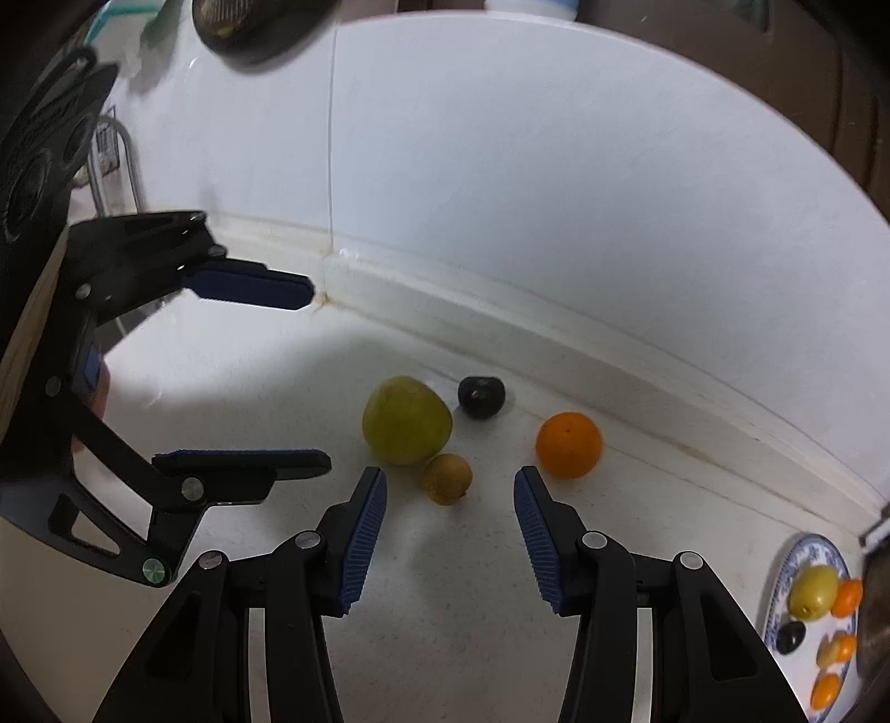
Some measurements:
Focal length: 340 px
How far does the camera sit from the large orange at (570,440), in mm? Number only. 177
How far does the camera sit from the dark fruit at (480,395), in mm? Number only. 205
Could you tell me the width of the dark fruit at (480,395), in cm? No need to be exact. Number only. 3
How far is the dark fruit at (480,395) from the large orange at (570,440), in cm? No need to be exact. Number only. 6
